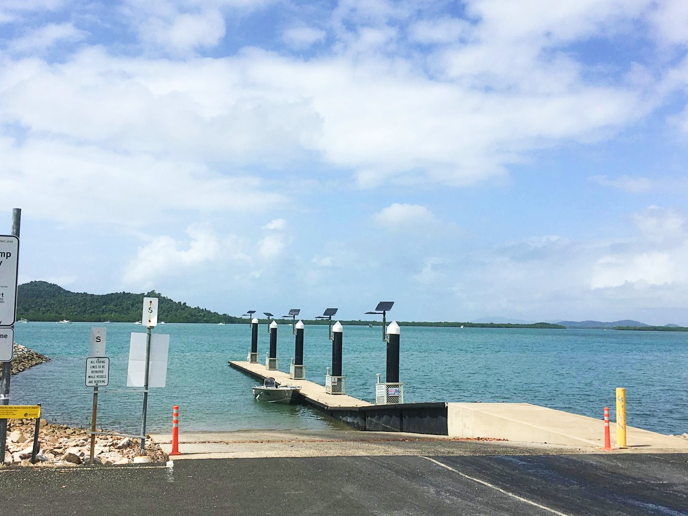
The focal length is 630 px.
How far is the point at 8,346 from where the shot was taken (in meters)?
10.2

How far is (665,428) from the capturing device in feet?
91.2

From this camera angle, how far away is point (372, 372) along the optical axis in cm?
5577

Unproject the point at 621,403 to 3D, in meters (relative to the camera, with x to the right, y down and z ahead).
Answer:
(6.03, 3.18, 13.76)

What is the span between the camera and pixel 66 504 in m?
7.95

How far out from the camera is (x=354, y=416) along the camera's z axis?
2571 cm

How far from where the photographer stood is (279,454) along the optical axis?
11.9m

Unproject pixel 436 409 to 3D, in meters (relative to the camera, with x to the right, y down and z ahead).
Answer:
(2.93, 4.81, 19.88)

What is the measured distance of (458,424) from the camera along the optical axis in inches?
737

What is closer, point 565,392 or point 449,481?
point 449,481

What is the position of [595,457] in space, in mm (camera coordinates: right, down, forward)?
(4904, 3901, 12315)

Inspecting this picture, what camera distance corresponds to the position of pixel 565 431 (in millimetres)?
15828

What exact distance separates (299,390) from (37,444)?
2248 centimetres

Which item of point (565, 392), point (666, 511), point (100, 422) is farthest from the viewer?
point (565, 392)

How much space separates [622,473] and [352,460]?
4.69 meters

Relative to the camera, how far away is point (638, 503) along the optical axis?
9010mm

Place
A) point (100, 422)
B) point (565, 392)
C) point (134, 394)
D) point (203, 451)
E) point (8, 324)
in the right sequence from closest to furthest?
point (8, 324), point (203, 451), point (100, 422), point (134, 394), point (565, 392)

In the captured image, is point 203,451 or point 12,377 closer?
point 203,451

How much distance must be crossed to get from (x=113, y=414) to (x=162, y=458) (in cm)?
1763

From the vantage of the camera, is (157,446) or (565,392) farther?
(565,392)

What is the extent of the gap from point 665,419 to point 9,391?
3022 centimetres

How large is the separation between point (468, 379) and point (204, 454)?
4189 centimetres

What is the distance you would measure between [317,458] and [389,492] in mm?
2668
